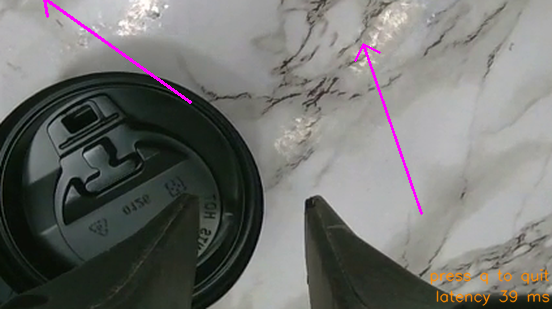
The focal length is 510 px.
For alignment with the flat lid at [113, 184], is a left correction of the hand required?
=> yep
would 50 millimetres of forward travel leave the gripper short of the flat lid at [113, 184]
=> nope
